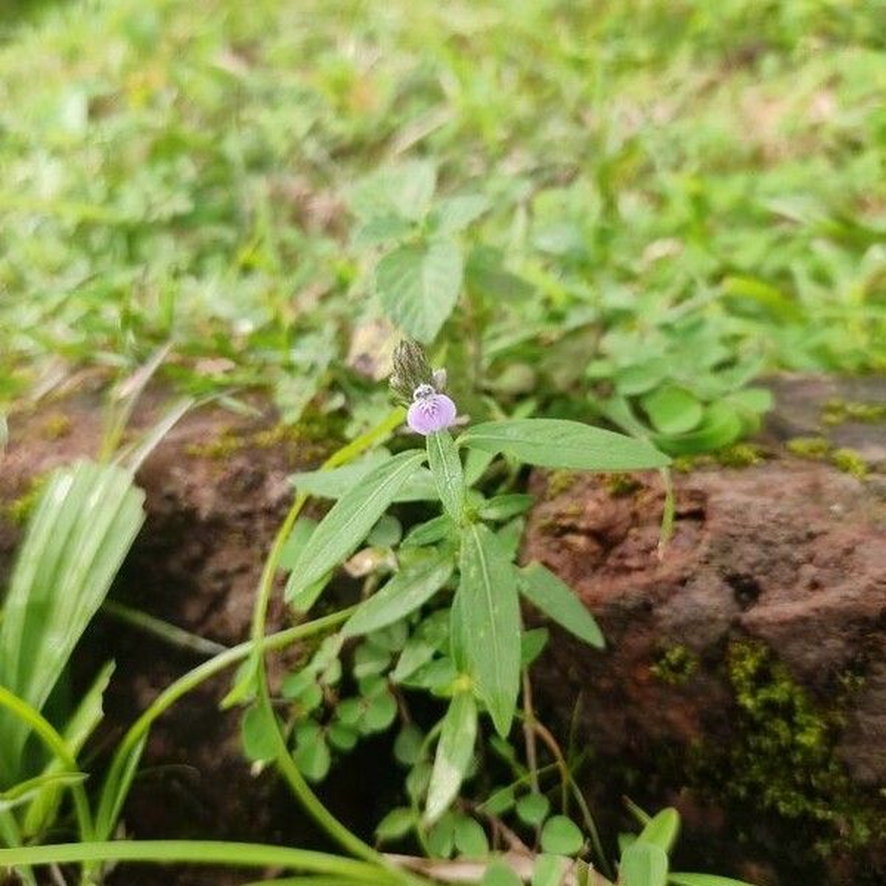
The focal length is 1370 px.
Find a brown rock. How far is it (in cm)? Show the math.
Location: (730, 640)
Opposite edges: (585, 474), (877, 873)
Size in the image = sqrt((877 - 585)**2 + (873 - 474)**2) = 494 px
Physical size ~ 8.8 cm
Depth = focal length * physical size / size in the image = 1370 * 8.8 / 494 = 24.4 cm
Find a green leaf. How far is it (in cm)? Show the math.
Location: (490, 622)
Opposite edges: (479, 524), (504, 736)
Size in the image = sqrt((504 - 479)**2 + (736 - 524)**2) = 213 px
Physical size ~ 3.4 cm
Depth = focal length * physical size / size in the image = 1370 * 3.4 / 213 = 21.9 cm
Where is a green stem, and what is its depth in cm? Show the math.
Location: (260, 666)
Opposite edges: (322, 467), (344, 848)
Size in the image = sqrt((344 - 322)**2 + (848 - 467)**2) = 382 px
Physical size ~ 6.8 cm
Depth = focal length * physical size / size in the image = 1370 * 6.8 / 382 = 24.4 cm
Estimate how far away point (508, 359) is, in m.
0.31
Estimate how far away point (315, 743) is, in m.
0.25
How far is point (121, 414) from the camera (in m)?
0.30
